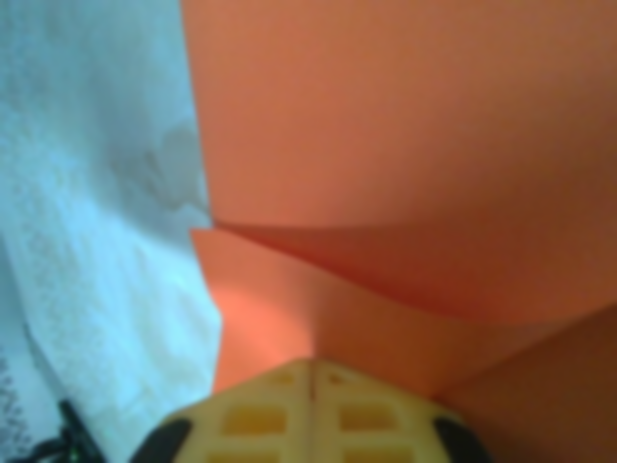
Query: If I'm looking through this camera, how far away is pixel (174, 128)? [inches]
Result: Roughly 4.5 inches.
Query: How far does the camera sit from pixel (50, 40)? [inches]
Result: Roughly 6.8 inches.
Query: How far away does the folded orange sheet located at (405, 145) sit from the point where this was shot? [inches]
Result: Roughly 2.5 inches.
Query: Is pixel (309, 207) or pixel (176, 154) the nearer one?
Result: Pixel (309, 207).
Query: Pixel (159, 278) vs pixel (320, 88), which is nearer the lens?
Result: Pixel (320, 88).
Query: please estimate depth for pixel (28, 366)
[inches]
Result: Roughly 24.3 inches.
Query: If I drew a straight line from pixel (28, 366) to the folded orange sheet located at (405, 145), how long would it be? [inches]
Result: Roughly 30.2 inches.
